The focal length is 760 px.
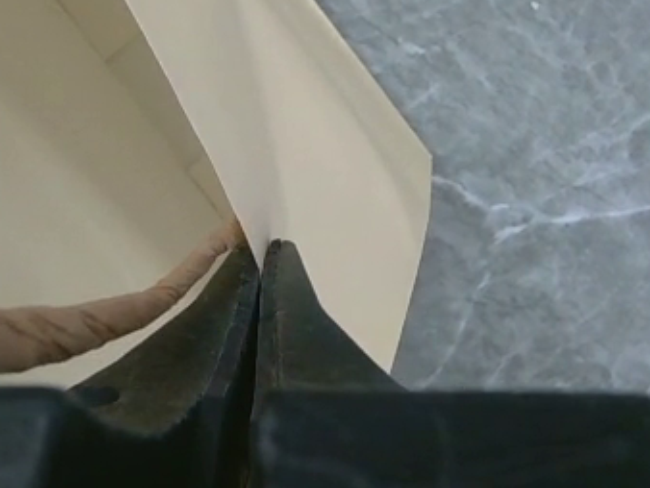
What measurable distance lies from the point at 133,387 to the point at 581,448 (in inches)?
2.21

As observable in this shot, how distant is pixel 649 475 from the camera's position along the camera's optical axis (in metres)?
0.03

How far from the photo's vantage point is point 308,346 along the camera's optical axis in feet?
0.31

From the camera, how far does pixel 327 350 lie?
0.306 feet

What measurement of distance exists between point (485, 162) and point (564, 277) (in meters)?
0.09

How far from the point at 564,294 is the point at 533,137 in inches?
3.81

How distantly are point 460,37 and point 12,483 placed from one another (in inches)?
17.31

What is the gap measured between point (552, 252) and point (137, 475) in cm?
44.1

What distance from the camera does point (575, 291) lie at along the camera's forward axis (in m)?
0.47

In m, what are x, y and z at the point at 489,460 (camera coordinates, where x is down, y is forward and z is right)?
(0.009, 0.034, 0.007)

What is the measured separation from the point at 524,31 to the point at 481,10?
3.0cm

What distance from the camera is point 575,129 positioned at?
46.4 centimetres

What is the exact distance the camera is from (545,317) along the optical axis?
465 mm

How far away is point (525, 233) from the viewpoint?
1.505 feet

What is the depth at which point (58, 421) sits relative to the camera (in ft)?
0.11

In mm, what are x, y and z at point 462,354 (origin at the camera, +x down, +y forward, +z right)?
(63, 452, 79)

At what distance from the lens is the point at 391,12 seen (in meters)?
0.43

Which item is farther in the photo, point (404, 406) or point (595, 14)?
point (595, 14)

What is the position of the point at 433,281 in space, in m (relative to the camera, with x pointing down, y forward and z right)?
(0.021, 0.445, 0.062)

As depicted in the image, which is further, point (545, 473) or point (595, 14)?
point (595, 14)
